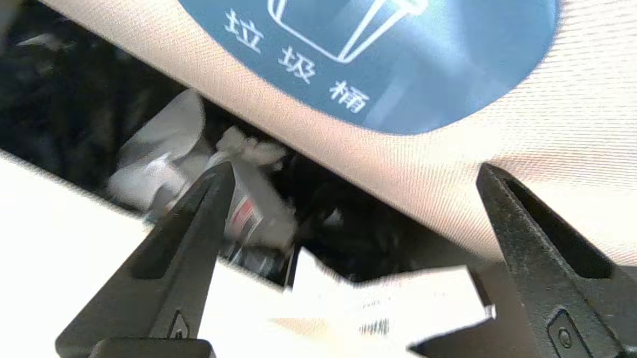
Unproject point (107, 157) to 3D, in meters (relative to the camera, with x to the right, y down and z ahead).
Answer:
(-0.205, -0.021, 0.346)

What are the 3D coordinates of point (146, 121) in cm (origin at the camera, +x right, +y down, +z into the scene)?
(-17.4, -5.8, 36.1)

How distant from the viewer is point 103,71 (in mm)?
302

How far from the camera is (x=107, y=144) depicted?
335 mm

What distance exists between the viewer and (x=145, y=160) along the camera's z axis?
0.363 meters

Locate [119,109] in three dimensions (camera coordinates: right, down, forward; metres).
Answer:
(-0.178, -0.063, 0.322)

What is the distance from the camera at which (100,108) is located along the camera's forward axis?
1.002 ft

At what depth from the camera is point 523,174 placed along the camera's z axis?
14.6cm

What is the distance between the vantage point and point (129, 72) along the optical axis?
0.314m

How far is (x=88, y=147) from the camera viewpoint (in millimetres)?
317

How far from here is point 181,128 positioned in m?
0.370

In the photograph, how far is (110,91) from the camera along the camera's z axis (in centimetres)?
30.7
